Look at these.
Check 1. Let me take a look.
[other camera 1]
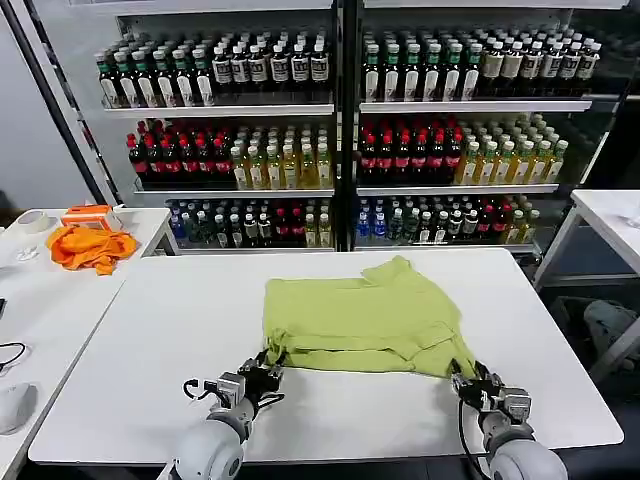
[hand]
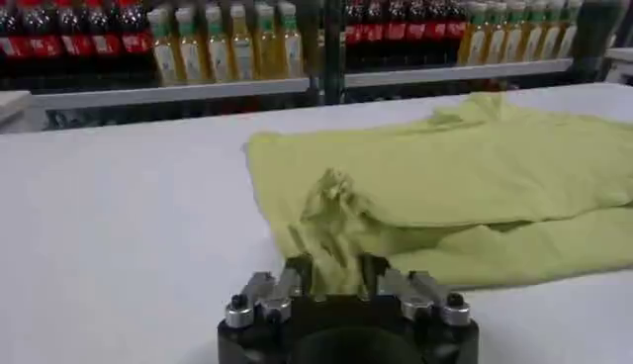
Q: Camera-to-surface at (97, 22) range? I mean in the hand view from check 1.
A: 33 inches
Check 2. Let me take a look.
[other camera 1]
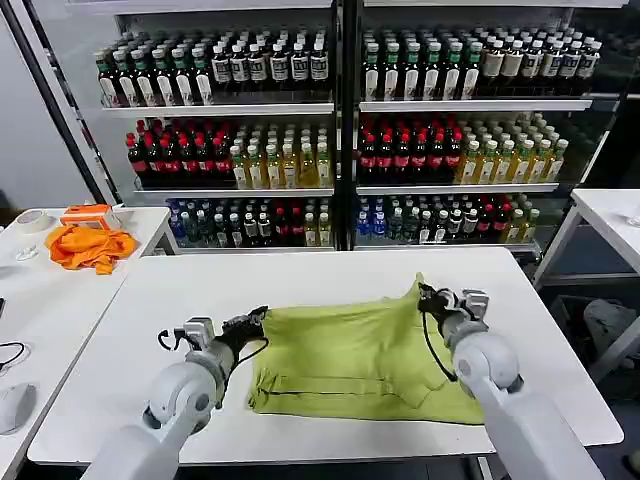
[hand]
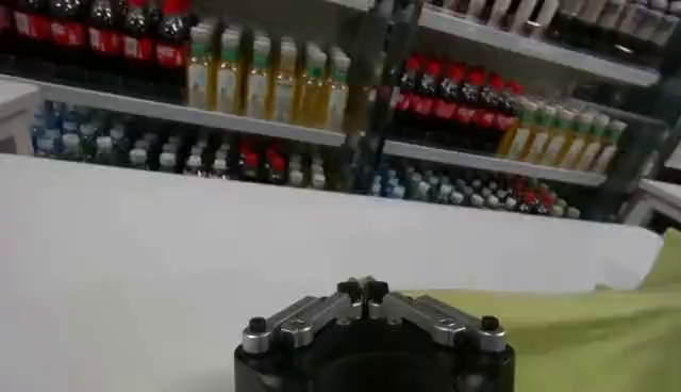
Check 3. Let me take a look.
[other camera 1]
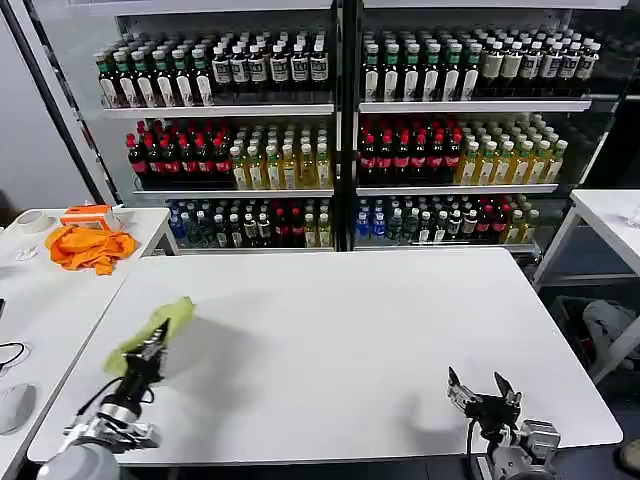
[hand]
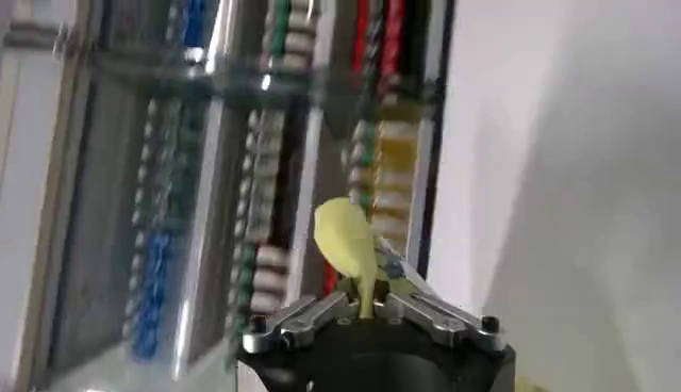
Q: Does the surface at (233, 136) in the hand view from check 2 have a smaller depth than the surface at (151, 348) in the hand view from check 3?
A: yes
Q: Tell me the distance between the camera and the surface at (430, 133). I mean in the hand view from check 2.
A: 43 inches
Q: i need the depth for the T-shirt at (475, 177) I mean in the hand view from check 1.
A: 13 inches
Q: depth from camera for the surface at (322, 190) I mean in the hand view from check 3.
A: 55 inches
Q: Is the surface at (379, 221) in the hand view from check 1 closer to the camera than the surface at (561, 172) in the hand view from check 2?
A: yes
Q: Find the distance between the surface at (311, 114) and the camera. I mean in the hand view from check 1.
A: 20 inches
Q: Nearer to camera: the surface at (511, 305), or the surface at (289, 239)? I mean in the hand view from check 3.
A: the surface at (511, 305)
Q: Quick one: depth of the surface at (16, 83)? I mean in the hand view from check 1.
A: 34 inches
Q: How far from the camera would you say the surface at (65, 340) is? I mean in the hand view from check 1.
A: 7 inches
